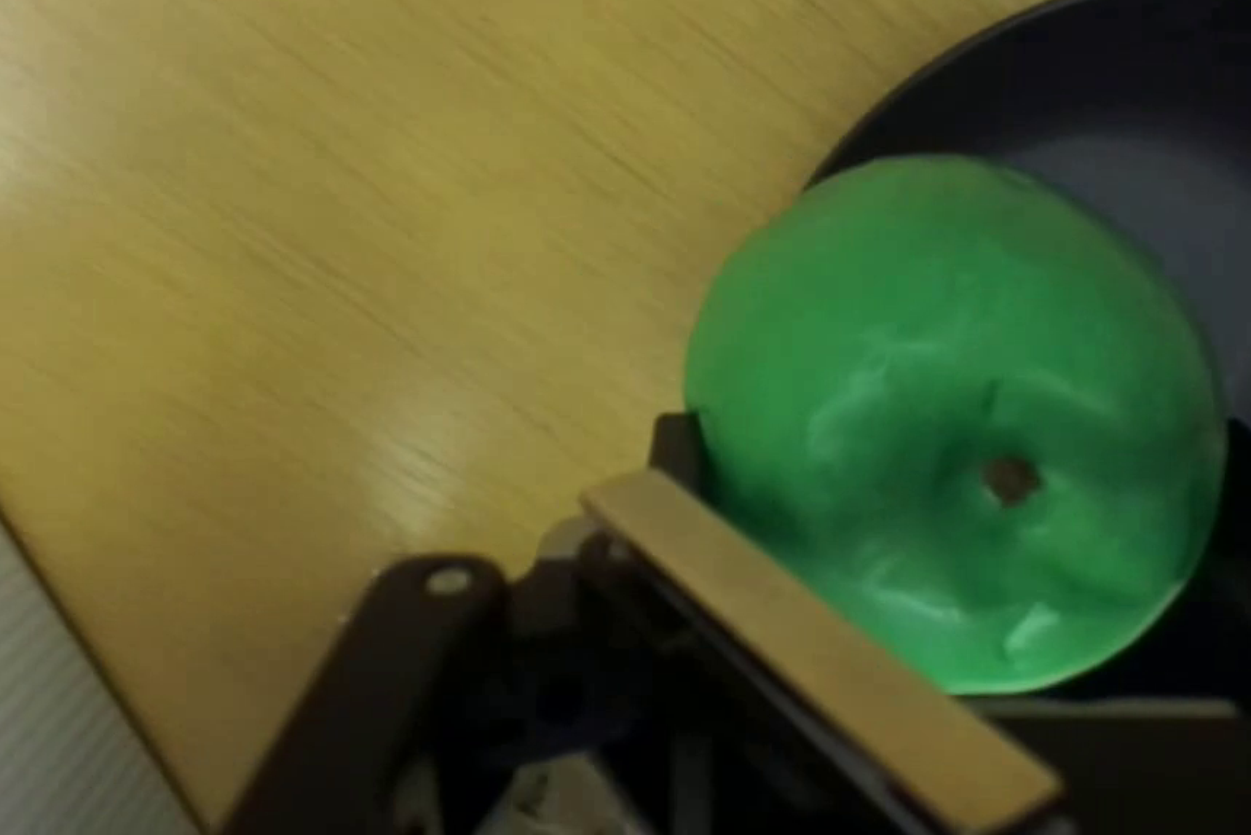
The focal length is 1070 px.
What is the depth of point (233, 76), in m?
0.270
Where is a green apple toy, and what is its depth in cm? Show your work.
Pixel: (956, 407)
Endpoints: (751, 236), (1179, 586)
Apparent size = √((1179 − 751)² + (586 − 236)²) = 553 px
Actual size ≈ 7.1 cm
Distance = focal length × actual size / apparent size = 1070 × 7.1 / 553 = 13.7 cm
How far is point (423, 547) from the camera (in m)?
0.315
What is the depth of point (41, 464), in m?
0.311
